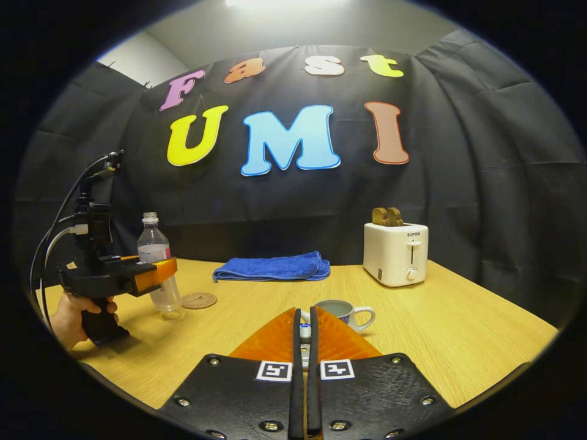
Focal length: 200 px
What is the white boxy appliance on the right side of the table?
A toaster
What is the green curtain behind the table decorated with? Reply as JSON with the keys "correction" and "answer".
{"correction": "The curtain is black, not green.", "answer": "large colorful letters"}
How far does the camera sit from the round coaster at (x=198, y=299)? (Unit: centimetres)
37.6 cm, roughly.
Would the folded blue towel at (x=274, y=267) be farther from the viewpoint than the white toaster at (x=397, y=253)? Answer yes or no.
yes
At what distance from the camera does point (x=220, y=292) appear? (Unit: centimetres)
44.1 cm or so.
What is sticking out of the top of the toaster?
Slices of bread
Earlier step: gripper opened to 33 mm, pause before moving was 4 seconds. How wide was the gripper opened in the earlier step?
33 mm
